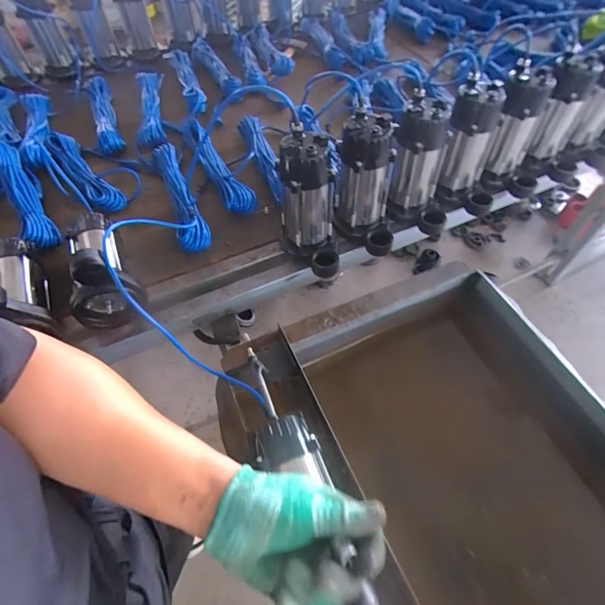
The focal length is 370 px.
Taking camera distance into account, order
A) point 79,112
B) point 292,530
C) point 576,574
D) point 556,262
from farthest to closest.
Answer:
point 556,262, point 79,112, point 576,574, point 292,530

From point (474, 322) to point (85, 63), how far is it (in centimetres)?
134.1

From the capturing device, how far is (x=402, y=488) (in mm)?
750

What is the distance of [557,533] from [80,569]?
2.432 ft

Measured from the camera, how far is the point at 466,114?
711 mm

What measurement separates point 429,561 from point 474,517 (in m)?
0.117

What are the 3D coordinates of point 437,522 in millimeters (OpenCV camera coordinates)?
(264, 429, 718)

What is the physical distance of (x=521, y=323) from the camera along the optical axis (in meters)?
0.718

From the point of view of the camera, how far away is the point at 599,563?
604 millimetres

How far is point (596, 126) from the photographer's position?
0.875m

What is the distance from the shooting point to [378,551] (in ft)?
0.932

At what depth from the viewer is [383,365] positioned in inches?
32.72

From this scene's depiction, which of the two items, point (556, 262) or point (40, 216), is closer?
point (40, 216)

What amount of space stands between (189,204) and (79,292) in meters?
0.310

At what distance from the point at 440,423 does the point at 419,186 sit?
0.500 metres

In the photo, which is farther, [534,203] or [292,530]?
[534,203]

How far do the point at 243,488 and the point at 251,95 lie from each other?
3.725 ft

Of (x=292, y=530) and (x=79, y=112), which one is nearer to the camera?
(x=292, y=530)

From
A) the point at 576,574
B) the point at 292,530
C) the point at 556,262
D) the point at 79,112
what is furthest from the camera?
the point at 556,262

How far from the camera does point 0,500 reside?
0.233 metres

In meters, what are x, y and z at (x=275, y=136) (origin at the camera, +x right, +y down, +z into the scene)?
(-0.075, -0.461, 1.025)

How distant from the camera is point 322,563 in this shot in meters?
0.280

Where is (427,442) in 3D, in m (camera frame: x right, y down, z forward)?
(0.259, 0.290, 0.763)
